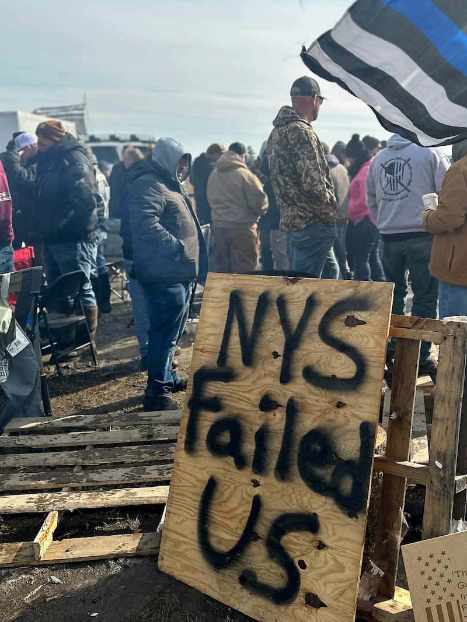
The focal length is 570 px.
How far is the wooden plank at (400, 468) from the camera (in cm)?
224.0
